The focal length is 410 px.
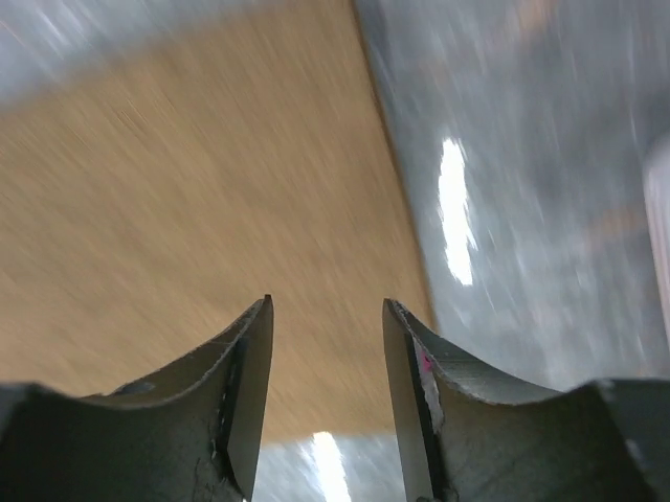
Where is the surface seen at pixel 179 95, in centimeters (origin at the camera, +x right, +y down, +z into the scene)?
(-7.3, -7.5, 19.4)

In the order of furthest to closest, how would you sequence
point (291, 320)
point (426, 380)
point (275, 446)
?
point (275, 446), point (291, 320), point (426, 380)

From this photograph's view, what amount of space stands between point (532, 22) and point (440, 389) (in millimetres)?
159

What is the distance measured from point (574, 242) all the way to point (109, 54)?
0.777 ft

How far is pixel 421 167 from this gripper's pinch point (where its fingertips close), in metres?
0.084

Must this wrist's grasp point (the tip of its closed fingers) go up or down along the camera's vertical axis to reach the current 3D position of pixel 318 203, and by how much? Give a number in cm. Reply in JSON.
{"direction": "up", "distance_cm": 4.5}

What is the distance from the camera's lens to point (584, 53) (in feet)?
0.537

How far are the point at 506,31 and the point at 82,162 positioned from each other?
0.699 feet

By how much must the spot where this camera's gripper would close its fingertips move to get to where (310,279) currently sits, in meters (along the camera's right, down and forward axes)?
(-0.010, -0.006, 0.070)

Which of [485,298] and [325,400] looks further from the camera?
[325,400]

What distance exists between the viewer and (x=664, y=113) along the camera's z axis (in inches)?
6.58

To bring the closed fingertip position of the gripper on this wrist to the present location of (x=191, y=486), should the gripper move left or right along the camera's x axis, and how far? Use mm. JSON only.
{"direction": "left", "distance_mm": 22}

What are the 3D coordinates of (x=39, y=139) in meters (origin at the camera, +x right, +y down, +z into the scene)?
(-0.155, -0.059, 0.213)

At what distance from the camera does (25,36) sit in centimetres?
19.5

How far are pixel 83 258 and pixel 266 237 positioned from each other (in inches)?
4.46

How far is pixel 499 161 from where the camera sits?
184 millimetres

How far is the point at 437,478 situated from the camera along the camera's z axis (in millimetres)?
74

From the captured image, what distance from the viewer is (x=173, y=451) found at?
0.056 m

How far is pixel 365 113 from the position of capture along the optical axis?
18.4 centimetres

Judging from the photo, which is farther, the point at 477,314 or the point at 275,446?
the point at 275,446

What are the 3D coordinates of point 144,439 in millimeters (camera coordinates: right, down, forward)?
(-23, 23, 50)

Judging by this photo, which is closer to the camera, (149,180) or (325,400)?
(149,180)

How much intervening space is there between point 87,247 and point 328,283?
0.140 m

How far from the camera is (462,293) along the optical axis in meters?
0.209

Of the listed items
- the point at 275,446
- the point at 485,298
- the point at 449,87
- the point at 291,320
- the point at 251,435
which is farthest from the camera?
the point at 275,446

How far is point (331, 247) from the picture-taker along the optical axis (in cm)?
21.1

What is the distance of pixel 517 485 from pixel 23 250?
11.12 inches
